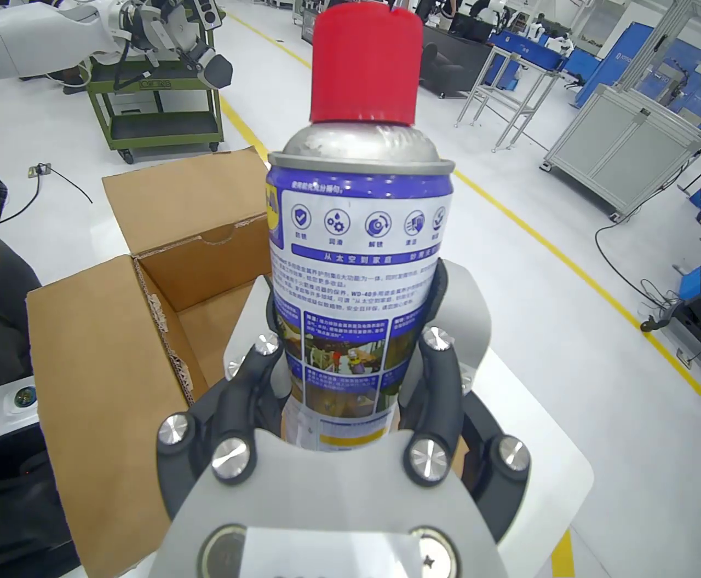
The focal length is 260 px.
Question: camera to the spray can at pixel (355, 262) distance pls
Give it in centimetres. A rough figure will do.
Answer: The camera is 7 centimetres from the spray can at pixel (355, 262).

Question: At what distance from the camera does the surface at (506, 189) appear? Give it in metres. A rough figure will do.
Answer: 2.20 metres from the camera.

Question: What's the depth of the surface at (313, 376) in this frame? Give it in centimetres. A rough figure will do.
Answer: Its depth is about 10 centimetres.

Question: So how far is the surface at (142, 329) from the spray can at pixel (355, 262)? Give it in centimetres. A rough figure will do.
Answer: roughly 30 centimetres

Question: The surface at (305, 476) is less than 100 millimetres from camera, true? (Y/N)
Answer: Y.

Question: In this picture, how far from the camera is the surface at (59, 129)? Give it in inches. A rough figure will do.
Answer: About 61 inches.

